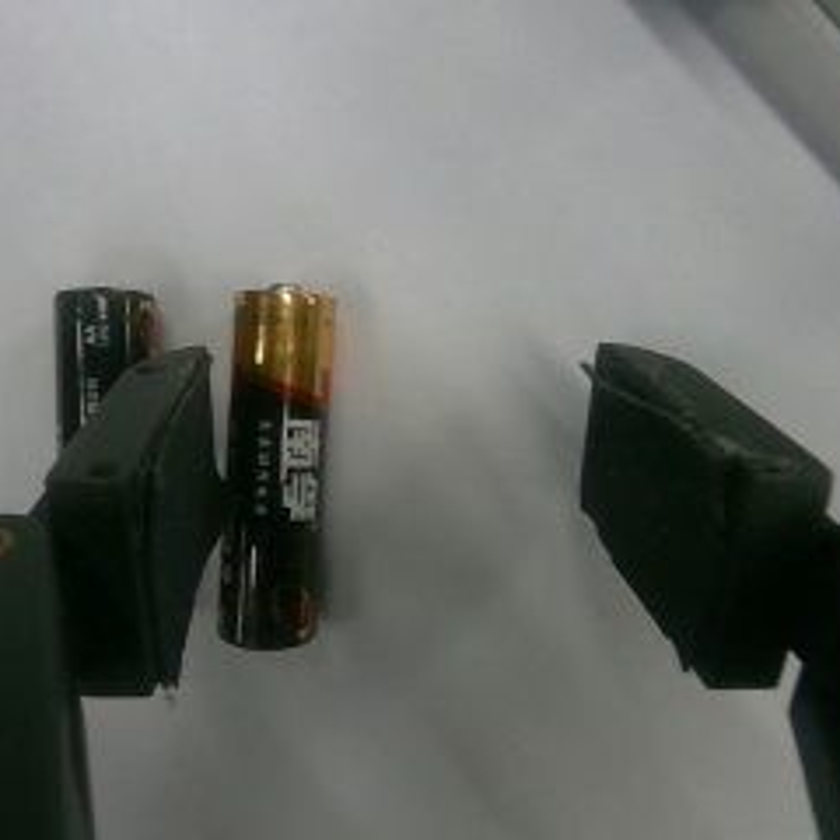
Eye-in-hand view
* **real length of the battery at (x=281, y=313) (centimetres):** 5.0
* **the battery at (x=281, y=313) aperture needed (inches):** 0.5
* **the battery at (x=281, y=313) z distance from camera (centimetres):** 10.2
